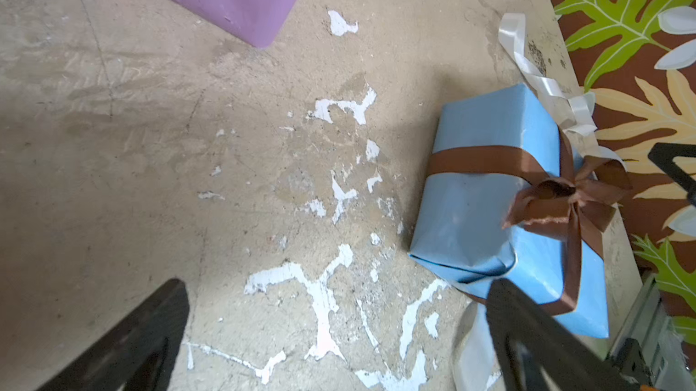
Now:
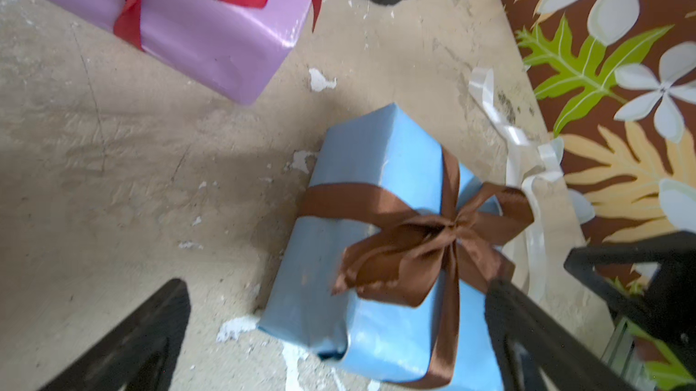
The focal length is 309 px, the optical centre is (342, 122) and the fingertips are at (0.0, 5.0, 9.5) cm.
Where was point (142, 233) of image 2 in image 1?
[158, 182]
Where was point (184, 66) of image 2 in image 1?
[192, 1]
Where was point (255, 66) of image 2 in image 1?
out of view
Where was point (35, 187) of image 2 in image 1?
[38, 131]
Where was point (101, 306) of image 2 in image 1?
[121, 257]
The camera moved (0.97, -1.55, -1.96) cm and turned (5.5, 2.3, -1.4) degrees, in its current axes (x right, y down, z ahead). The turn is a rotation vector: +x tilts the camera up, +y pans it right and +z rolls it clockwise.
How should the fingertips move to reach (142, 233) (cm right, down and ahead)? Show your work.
Match in image 1: (158, 182)
Lens distortion: small, but non-square pixels can throw off triangulation
Depth ~ 16.3 cm
Right of the camera ~ -10.6 cm
Down from the camera ~ 5.5 cm
From the fingertips = (right, down, depth) - fingertips = (-10.6, 5.5, 16.3) - (0.0, 5.0, 9.5) = (-10.6, 0.5, 6.8) cm
Would the fingertips close on that exact spot? no
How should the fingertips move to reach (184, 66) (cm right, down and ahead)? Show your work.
Match in image 1: (192, 1)
Lens distortion: small, but non-square pixels can throw off triangulation
Depth ~ 19.0 cm
Right of the camera ~ -9.7 cm
Down from the camera ~ -3.2 cm
From the fingertips = (right, down, depth) - fingertips = (-9.7, -3.2, 19.0) - (0.0, 5.0, 9.5) = (-9.7, -8.2, 9.5) cm
Would the fingertips close on that exact spot? no
